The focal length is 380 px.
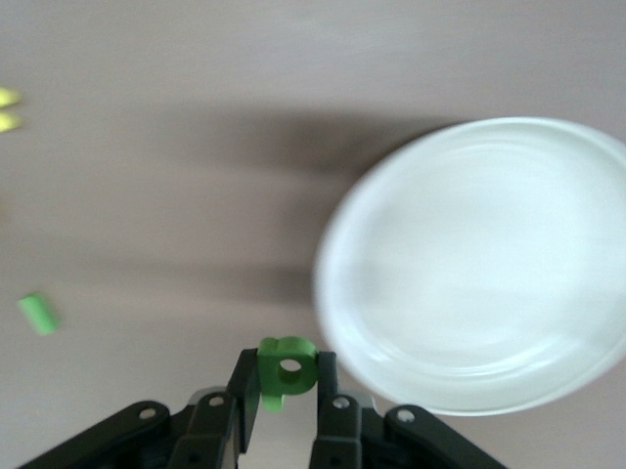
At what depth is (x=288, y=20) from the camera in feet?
0.65

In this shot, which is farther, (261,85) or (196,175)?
(196,175)

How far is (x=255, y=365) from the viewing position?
0.15 meters

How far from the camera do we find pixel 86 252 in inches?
10.16

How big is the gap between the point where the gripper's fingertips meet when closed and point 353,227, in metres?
0.09

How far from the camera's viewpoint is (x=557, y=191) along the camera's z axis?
21.8cm

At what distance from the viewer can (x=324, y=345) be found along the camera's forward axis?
27.4 cm

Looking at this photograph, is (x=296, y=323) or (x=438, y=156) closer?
(x=438, y=156)

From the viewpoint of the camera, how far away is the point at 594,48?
195 millimetres

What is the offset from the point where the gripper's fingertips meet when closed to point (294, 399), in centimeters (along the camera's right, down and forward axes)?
(-0.5, 6.8, 13.0)

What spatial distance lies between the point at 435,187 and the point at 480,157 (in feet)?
0.10

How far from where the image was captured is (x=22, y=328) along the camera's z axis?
0.29m

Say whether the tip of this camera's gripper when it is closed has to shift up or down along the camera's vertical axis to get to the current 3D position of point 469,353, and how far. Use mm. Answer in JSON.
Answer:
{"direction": "down", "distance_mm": 21}

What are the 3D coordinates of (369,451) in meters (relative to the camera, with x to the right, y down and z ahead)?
(0.015, 0.061, 0.106)

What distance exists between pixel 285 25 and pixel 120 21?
0.09 m

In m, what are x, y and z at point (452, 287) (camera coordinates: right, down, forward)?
(0.088, 0.033, 0.244)

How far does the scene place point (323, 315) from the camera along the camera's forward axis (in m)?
0.26

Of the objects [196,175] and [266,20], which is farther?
[196,175]

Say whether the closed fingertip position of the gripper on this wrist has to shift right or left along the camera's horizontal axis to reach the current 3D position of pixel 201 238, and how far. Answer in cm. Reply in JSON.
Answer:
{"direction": "left", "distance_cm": 6.5}

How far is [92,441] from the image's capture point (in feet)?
0.32

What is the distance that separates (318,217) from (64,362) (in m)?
0.24

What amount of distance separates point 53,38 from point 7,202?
0.11m

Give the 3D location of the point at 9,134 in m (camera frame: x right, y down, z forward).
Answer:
(-0.188, -0.063, 0.231)

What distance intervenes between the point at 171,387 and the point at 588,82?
1.128 ft

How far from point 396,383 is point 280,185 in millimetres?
154
